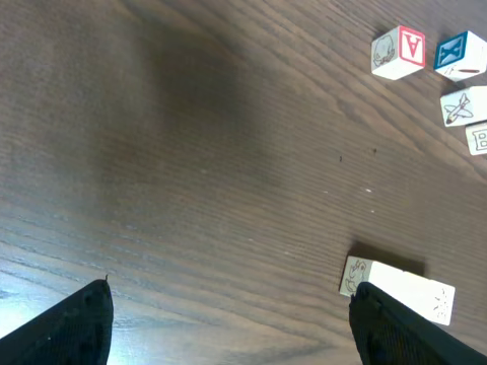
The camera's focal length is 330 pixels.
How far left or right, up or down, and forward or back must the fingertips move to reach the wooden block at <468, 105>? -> 21.5 centimeters right / 0.5 centimeters up / 22.7 centimeters forward
